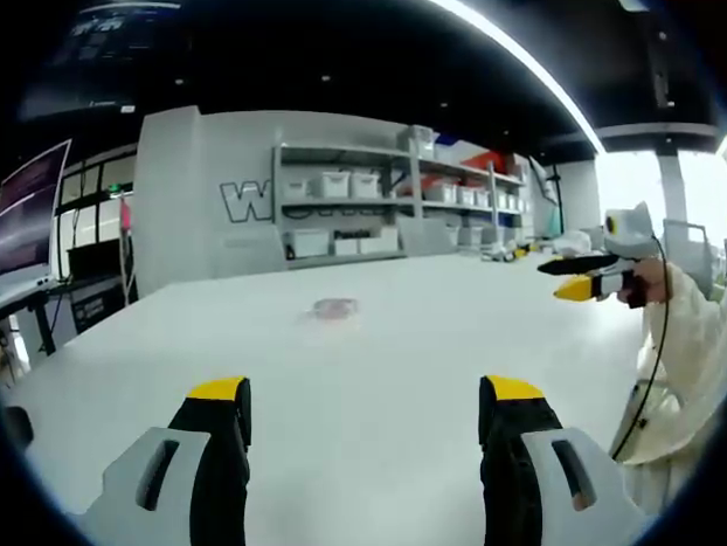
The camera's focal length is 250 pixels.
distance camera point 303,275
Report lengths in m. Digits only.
1.0
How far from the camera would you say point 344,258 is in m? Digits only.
2.5
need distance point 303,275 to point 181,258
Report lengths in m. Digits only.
2.1
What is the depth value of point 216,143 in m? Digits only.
2.2
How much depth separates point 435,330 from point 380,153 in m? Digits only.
2.2
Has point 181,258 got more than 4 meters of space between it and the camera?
No.
